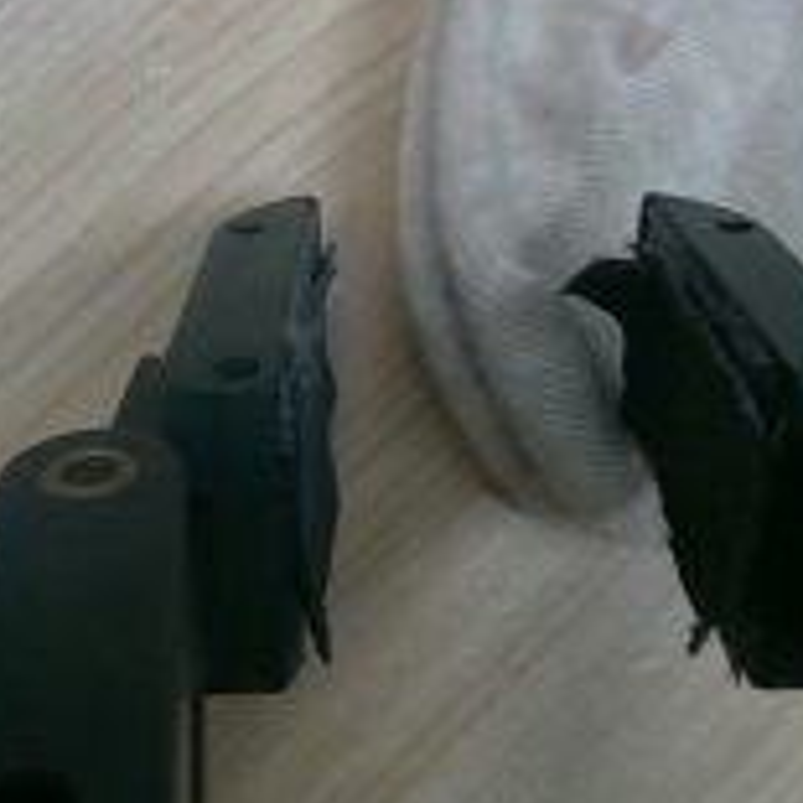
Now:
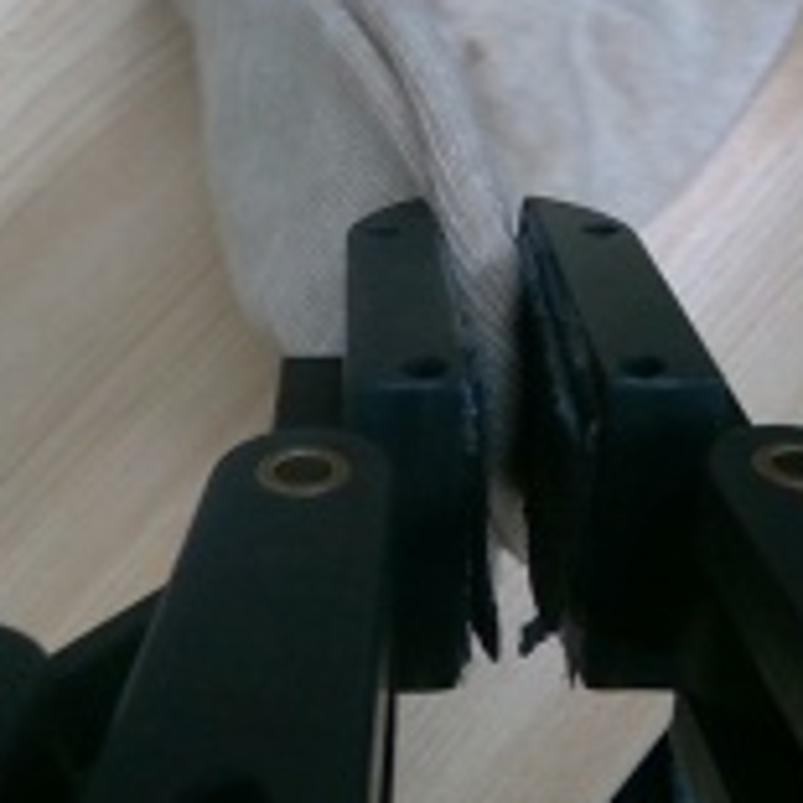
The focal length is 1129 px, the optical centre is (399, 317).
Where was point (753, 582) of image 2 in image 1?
on the gripper
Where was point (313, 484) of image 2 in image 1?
on the gripper
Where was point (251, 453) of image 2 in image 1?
on the gripper
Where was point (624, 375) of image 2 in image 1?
on the gripper
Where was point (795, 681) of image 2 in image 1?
on the gripper
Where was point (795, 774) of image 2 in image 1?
on the gripper
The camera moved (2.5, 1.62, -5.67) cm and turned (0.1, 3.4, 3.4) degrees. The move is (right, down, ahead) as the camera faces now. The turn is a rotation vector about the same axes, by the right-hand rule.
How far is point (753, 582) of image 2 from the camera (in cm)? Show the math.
In image 1: it moves with the camera, so can't triangulate
Depth by eye ≈ 6.8 cm
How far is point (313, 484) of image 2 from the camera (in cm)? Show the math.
In image 1: it moves with the camera, so can't triangulate
Depth by eye ≈ 7.7 cm
